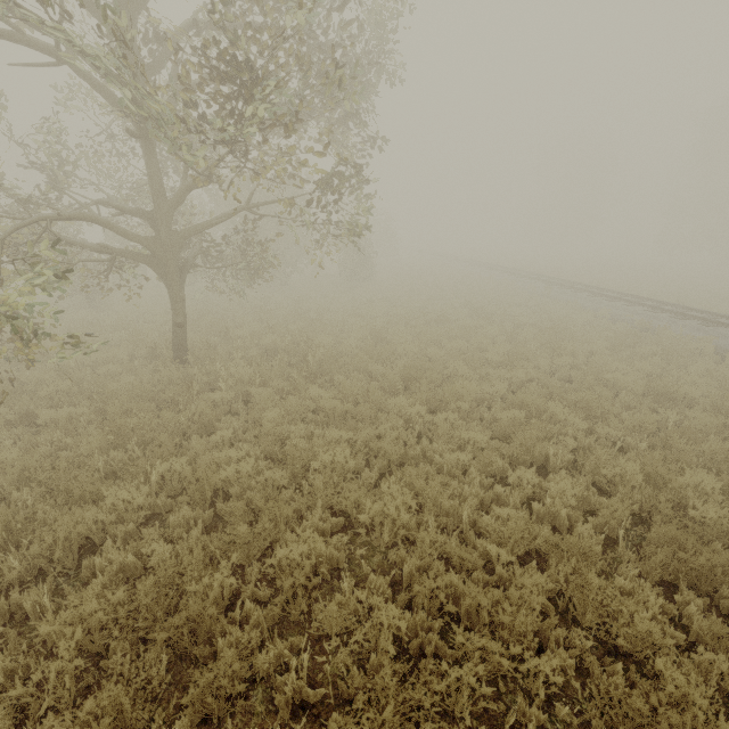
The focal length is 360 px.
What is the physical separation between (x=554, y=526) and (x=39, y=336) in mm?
8264

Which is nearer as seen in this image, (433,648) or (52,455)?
(433,648)

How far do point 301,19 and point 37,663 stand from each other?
7.62 metres

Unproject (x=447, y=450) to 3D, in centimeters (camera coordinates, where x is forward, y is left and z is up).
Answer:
(645, -146, -152)

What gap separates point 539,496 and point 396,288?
16.9 meters

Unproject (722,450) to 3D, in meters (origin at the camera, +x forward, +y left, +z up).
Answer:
(6.20, -6.09, -1.46)

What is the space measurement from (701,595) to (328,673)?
4489 mm

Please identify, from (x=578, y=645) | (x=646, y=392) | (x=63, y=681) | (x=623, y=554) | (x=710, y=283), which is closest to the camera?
(x=63, y=681)

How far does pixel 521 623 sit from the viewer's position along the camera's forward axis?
3633 millimetres

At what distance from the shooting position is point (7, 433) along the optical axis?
6.79 meters

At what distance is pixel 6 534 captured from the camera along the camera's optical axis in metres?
4.39

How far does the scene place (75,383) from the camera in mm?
8484

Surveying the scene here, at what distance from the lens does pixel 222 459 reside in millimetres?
5883

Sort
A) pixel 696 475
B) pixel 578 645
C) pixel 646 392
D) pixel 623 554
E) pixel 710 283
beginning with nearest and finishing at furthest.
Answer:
pixel 578 645 → pixel 623 554 → pixel 696 475 → pixel 646 392 → pixel 710 283

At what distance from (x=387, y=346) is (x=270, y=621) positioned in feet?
24.8

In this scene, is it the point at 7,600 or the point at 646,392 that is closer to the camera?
the point at 7,600

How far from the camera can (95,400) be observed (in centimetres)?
738

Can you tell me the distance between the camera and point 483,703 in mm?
3113

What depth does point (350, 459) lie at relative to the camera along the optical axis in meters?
5.86

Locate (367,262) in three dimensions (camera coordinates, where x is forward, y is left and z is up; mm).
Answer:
(22828, -178, 6385)

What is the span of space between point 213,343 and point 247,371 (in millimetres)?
3898

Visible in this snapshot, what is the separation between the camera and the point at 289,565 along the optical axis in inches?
174

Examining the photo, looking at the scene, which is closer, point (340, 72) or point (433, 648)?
point (433, 648)
